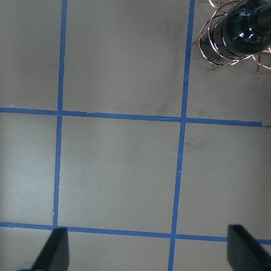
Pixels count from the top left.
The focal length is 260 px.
What's the planar correction from the current tool axis to the basket at (218,50)? [m] Round it. Reply in plain English. Answer: To center the basket at (218,50) on the tool axis, the gripper moves 0.13 metres to the right and 0.16 metres up.
how far do I still have to push forward to be even with the basket at (218,50)
[m] Round it. Reply in plain English. Answer: The fingertips would draw even with the basket at (218,50) after a forward move of 0.25 metres.
Please say distance from gripper finger tip until the bottle at (249,25). [m] Round it. Reply in plain English. Answer: Measured from the fingertips, the bottle at (249,25) is 0.29 metres away.
